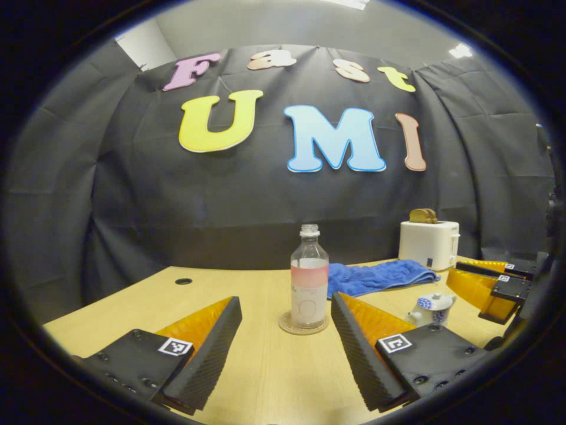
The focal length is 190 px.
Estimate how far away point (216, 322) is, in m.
0.096
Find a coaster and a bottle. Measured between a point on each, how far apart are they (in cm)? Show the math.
Coaster: pixel (285, 320), depth ≈ 30.8 cm
Bottle: pixel (308, 257), depth ≈ 27.9 cm
Offset in the image plane ≈ 15.8 cm
Depth offset = 30.8 - 27.9 = 2.9 cm
Total distance = √(offset in the image plane² + depth offset²) = √(15.8² + 2.9²) = 16.1 cm
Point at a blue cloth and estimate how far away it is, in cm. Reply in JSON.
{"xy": [352, 279], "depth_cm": 46.5}
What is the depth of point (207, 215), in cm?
60.9
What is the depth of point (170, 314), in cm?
30.9
